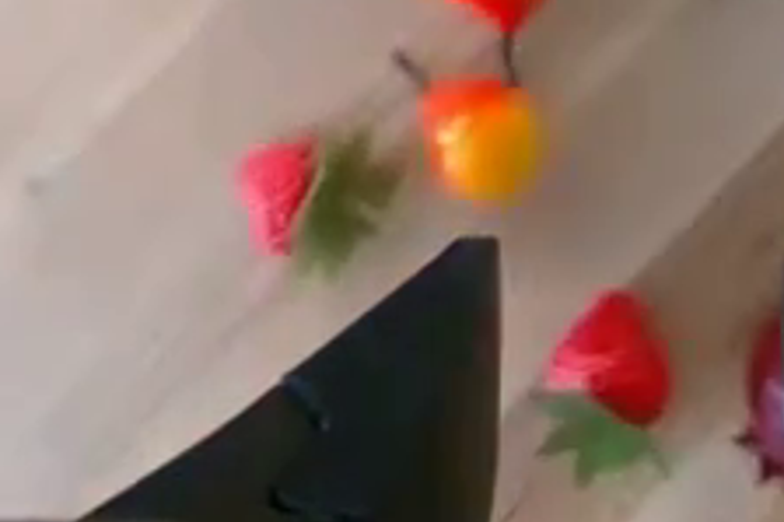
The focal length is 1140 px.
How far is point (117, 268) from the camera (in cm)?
31.4
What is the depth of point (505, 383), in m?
0.310
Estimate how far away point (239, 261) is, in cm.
31.4
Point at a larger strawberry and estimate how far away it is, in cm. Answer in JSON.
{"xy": [603, 397], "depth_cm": 28.4}
